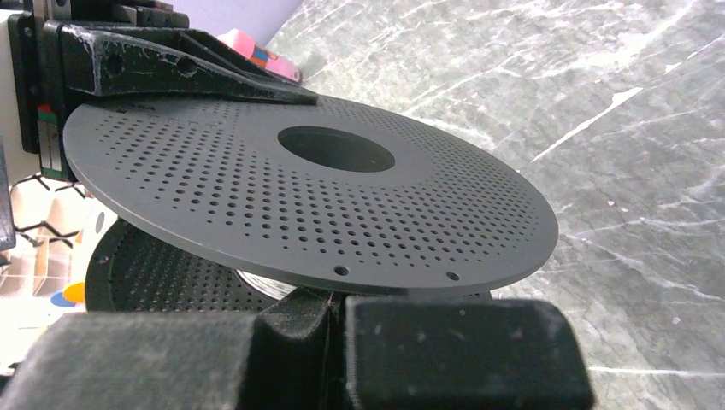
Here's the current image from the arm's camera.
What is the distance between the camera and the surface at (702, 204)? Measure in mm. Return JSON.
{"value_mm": 263}
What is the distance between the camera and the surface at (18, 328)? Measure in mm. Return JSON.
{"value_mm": 2000}
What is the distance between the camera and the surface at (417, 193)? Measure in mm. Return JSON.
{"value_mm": 136}
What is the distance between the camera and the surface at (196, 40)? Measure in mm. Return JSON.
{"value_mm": 206}
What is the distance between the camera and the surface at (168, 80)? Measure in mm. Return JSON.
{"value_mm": 158}
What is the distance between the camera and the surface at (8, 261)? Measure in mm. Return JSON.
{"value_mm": 2141}
